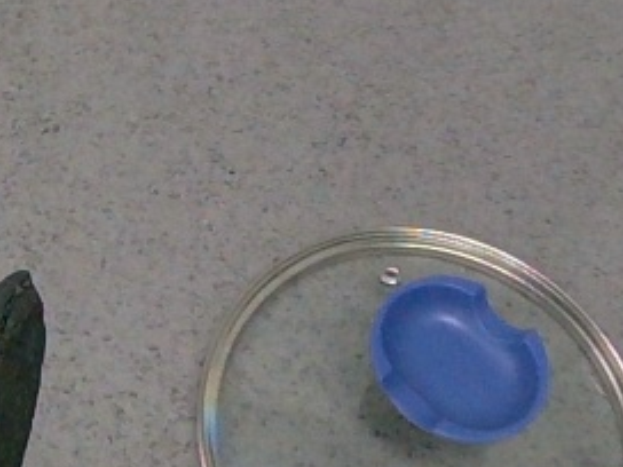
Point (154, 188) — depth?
0.399 metres.
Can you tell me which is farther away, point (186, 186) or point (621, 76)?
Farther: point (621, 76)
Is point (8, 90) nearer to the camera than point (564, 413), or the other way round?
Pretty sure it's point (564, 413).
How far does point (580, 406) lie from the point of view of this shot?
Roughly 0.364 metres from the viewpoint.
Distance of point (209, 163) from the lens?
It's 0.413 metres away.
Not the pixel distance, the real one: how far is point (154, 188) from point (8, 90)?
They're about 0.089 metres apart.
